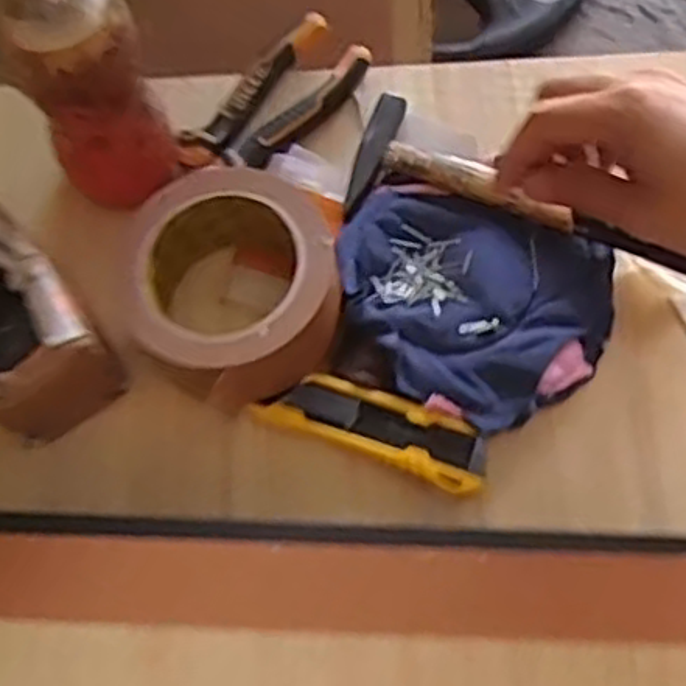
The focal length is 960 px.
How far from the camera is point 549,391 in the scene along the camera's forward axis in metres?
0.48

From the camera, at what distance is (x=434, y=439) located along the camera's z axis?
0.48 meters

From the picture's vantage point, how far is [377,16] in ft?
3.51

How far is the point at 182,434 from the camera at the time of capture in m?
0.49

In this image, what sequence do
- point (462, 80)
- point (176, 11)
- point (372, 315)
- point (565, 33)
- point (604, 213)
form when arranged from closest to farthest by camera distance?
point (604, 213)
point (372, 315)
point (462, 80)
point (176, 11)
point (565, 33)

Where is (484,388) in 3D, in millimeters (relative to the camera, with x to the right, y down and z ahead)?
(71, 22, 479)

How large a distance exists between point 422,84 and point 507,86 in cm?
4.9

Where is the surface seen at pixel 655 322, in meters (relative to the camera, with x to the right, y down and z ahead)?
(0.166, -0.011, 0.509)

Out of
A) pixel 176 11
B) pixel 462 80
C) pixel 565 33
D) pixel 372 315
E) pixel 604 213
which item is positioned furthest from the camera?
pixel 565 33

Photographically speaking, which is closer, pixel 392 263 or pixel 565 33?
pixel 392 263

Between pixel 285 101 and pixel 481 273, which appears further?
pixel 285 101

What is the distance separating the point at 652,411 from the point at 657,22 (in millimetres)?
1092

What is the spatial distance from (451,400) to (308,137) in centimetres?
16.7

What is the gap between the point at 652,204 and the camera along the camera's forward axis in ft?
1.34

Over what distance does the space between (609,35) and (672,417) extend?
105.5 cm

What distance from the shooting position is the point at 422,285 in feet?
1.64

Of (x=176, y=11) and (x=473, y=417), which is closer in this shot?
(x=473, y=417)

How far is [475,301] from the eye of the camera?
491mm

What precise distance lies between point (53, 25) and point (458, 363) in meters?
0.24

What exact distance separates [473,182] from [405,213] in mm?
40

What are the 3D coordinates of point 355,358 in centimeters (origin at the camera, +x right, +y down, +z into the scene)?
(0.6, 0.8, 49.3)

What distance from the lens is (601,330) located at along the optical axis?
19.70 inches

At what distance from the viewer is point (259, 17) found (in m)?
1.07
